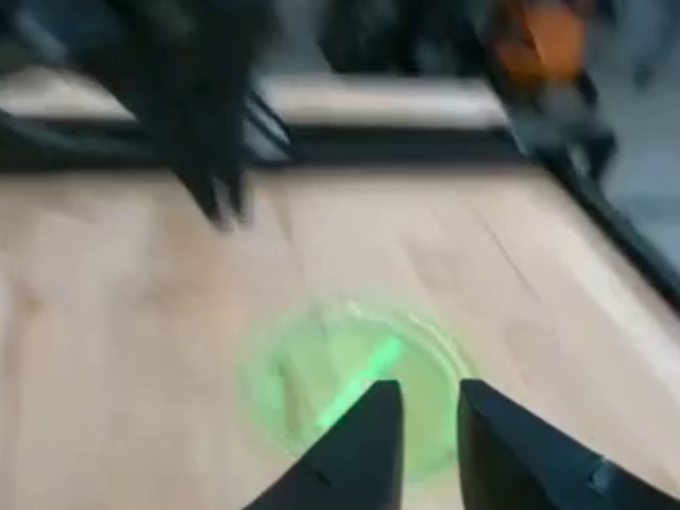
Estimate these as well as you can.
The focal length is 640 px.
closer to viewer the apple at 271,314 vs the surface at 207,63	no apple in this image
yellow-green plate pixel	351,375
